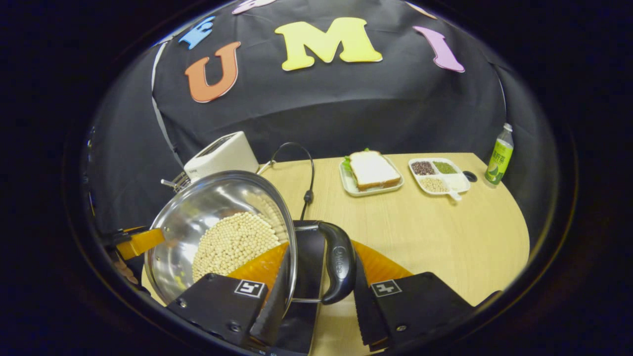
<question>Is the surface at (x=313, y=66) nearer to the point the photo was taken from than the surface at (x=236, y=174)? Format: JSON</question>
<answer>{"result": false}</answer>
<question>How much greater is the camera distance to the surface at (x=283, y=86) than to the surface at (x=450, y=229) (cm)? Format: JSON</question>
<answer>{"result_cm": 26.1}</answer>
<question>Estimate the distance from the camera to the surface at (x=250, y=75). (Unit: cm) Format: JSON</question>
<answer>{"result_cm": 44.8}</answer>
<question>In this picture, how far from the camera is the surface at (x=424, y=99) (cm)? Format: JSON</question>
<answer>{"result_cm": 43.7}</answer>
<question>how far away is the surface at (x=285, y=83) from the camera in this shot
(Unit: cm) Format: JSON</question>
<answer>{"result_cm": 47.8}</answer>
